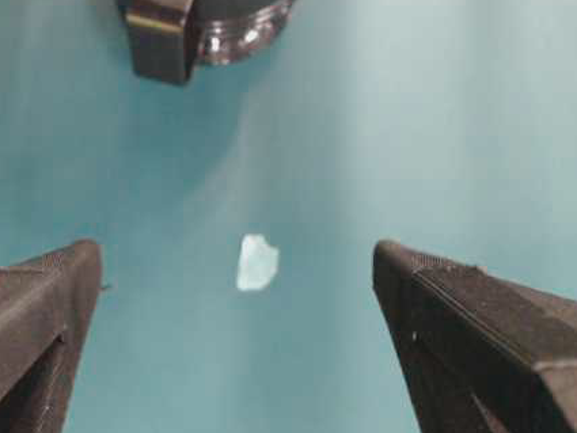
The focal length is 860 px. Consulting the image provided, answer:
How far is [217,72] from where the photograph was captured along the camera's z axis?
0.951 feet

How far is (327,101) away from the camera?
29.0 centimetres

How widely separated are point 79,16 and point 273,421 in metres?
0.149

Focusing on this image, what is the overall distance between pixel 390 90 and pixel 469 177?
0.130 feet

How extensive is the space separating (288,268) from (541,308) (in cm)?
15.6

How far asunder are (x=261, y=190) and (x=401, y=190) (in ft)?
0.149

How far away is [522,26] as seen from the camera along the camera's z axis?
30.7 cm

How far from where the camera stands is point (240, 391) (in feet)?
0.844

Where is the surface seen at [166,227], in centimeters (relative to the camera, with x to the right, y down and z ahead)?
(-3.8, 0.3, 27.1)

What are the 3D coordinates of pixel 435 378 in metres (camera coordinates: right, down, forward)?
(0.024, 0.026, 0.140)

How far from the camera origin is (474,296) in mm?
125

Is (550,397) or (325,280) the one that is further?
(325,280)

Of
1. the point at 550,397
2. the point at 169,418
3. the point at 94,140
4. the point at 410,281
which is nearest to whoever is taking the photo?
the point at 550,397

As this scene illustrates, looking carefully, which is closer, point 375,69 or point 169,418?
point 169,418

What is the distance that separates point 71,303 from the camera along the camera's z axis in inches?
5.50

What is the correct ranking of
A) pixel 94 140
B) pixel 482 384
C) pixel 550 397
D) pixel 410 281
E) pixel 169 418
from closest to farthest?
pixel 550 397, pixel 482 384, pixel 410 281, pixel 169 418, pixel 94 140

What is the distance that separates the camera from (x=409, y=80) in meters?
0.296

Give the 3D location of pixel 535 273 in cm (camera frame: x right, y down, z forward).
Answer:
(7.9, 1.8, 27.8)

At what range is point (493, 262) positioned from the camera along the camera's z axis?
278mm

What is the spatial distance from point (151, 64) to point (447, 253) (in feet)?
0.364

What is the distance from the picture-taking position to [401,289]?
0.492 ft

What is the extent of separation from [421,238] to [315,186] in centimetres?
3.8

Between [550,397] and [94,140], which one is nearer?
[550,397]
